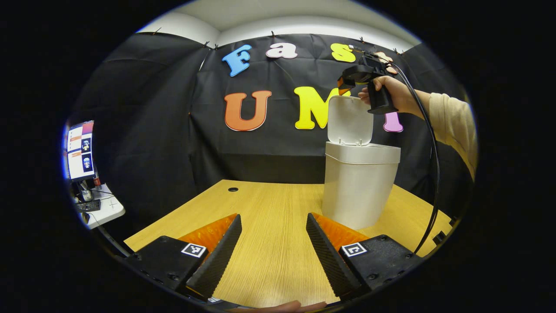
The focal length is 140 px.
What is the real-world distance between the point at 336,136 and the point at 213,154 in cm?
71.3

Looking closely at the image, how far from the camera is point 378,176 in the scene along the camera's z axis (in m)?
0.269

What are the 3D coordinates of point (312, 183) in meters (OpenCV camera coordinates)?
(0.216, 0.149, 0.799)

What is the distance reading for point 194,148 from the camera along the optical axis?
0.799 meters

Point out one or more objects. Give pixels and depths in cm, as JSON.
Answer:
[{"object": "desk", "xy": [269, 209], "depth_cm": 50.9}, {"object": "tall upright bin", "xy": [358, 184], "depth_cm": 28.3}]

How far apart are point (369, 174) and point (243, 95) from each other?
31.60 inches

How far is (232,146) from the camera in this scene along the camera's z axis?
794mm

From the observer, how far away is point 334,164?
34.3cm

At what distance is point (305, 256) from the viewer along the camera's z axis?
26.3cm

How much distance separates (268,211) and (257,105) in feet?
2.131

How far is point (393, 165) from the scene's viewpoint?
257 mm

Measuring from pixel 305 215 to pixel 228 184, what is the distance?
19.04 inches

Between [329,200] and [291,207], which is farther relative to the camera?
[291,207]

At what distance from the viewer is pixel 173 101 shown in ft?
2.000

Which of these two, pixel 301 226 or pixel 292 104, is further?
pixel 292 104

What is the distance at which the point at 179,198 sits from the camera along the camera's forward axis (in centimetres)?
72.4

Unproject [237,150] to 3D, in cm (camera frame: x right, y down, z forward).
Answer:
(-22.7, -7.1, 79.6)

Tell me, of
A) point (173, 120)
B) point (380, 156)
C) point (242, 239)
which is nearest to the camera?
point (380, 156)
